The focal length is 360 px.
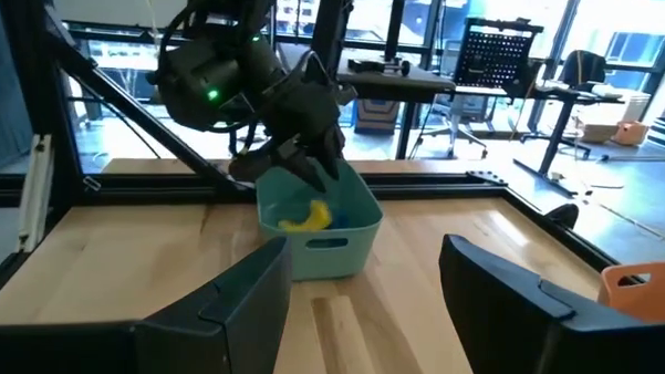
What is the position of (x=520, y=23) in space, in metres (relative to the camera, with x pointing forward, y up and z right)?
(2.108, 0.966, 1.113)

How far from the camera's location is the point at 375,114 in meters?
3.55

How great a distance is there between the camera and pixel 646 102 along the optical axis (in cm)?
403.2

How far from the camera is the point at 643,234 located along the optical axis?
7.830 ft

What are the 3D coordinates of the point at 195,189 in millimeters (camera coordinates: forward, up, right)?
(563, -4, -214)

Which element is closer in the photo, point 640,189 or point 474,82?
point 474,82

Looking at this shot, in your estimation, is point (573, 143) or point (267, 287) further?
point (573, 143)

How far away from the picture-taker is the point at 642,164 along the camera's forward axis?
12.153 ft

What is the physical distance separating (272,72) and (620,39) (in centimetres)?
496.6

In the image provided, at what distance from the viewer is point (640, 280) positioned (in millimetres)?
395

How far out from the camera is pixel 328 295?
1.337ft

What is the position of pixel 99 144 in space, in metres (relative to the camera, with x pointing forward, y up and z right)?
(2.800, 0.332, -1.819)

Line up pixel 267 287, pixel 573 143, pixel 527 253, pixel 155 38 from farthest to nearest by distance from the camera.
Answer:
pixel 573 143 → pixel 155 38 → pixel 527 253 → pixel 267 287

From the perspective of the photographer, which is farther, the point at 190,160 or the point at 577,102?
the point at 577,102

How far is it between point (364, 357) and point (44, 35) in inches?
19.96

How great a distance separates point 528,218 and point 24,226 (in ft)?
2.43

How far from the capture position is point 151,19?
263.7 centimetres

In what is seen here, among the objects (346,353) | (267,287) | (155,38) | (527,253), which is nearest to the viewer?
(267,287)

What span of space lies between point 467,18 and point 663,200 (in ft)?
7.89

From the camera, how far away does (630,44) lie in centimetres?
390.9

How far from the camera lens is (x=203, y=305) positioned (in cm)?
6.4

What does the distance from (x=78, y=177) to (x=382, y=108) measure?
10.571ft

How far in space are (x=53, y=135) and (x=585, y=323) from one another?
1.936 feet
